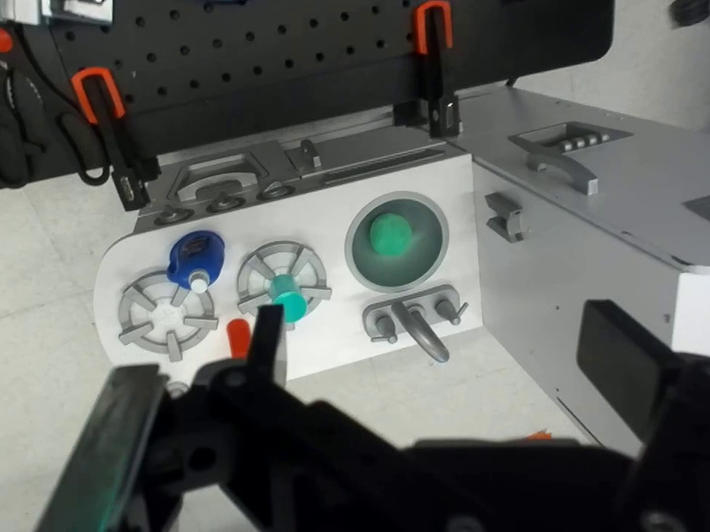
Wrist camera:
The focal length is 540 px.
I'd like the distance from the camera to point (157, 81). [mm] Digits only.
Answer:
436
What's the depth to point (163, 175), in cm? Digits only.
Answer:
91.7
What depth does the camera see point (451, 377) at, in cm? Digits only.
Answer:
150.1
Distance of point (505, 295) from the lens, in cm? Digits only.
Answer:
80.6
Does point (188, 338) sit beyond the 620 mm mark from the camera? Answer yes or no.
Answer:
Yes
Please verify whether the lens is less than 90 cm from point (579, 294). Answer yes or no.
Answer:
Yes
